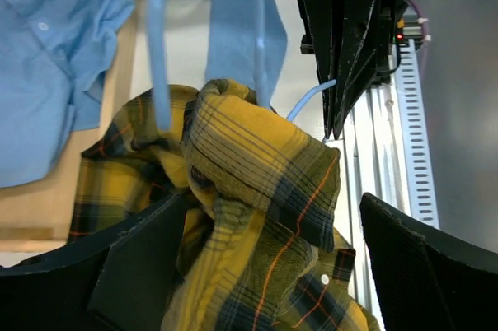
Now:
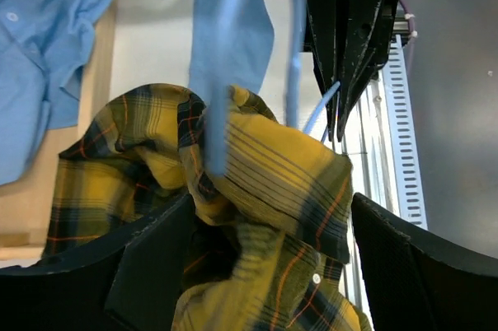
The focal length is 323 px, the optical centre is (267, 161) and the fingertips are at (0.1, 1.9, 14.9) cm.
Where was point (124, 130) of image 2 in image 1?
[139, 129]
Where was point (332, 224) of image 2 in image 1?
[316, 212]
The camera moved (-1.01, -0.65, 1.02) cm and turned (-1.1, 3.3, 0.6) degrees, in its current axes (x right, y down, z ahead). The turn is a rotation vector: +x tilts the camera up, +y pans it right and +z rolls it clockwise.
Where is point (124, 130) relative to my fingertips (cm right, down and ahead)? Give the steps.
Match in image 1: (139, 129)
Lens distortion: small
Corrected for the turn = (139, 129) rotated by (1.1, -3.3, -0.6) degrees = (116, 123)
Disparity in x = 116 − 124 = -8 px, too small to triangulate
Estimated depth ≈ 34.7 cm
Right of the camera = (x − centre x) × depth ÷ focal length = (124 − 267) × 34.7 ÷ 323 = -15.4 cm
Down from the camera = (y − centre y) × depth ÷ focal length = (130 − 161) × 34.7 ÷ 323 = -3.3 cm
From the fingertips = (right, down, depth) − fingertips = (-15.4, -3.3, 34.7) − (0.1, 1.9, 14.9) = (-15.5, -5.2, 19.8) cm
Between the fingers? no
